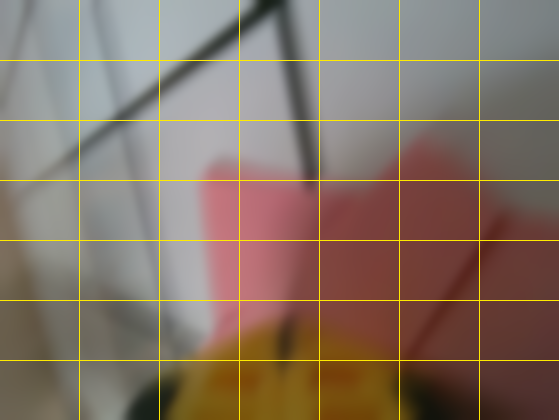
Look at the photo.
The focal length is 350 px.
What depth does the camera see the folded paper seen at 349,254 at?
approximately 75 mm
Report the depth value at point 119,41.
approximately 136 mm
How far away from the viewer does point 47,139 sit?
approximately 264 mm
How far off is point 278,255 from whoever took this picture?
approximately 91 mm
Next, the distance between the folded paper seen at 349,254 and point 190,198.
approximately 67 mm
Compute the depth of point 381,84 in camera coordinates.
approximately 62 mm
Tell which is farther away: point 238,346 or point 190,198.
point 190,198
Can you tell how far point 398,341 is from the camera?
approximately 70 mm
